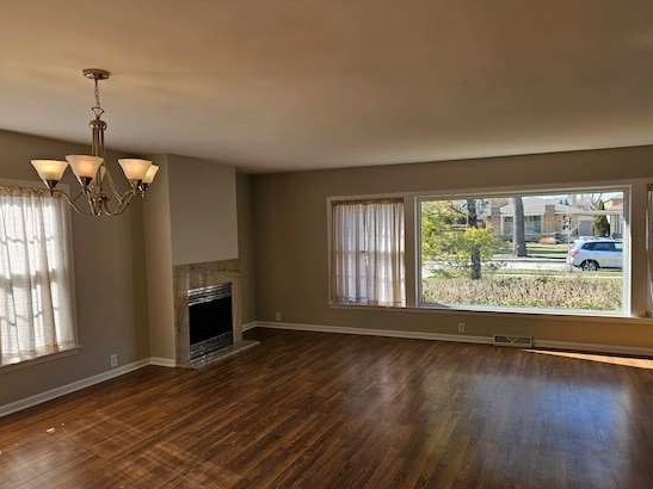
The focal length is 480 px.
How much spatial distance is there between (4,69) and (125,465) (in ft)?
8.63

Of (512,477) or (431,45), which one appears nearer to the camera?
(431,45)

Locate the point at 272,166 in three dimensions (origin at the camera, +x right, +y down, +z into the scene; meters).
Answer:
(-0.77, -1.12, 6.85)

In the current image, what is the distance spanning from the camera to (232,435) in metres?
3.74

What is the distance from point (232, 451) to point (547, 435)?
7.92ft

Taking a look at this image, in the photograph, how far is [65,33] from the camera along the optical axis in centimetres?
218

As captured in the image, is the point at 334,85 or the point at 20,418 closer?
the point at 334,85

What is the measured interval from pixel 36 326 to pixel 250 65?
347 cm

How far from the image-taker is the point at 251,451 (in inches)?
137

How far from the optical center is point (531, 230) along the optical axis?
6.48m

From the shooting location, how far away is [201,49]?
2.40 m

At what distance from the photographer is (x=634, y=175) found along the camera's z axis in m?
5.80

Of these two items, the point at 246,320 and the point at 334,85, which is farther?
the point at 246,320

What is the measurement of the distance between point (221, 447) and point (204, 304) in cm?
282

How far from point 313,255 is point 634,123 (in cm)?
452

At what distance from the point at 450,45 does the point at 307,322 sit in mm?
5735

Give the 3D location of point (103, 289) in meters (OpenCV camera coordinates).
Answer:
(-2.47, 0.50, 5.18)

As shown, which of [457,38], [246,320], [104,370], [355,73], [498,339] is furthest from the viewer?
[246,320]

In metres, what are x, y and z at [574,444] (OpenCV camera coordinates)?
(1.84, 1.49, 3.54)

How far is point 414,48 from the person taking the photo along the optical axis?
248 centimetres

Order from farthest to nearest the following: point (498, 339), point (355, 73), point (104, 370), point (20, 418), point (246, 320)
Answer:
point (246, 320)
point (498, 339)
point (104, 370)
point (20, 418)
point (355, 73)

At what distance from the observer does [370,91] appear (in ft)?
10.6

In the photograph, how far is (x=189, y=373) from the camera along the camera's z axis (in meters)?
5.39
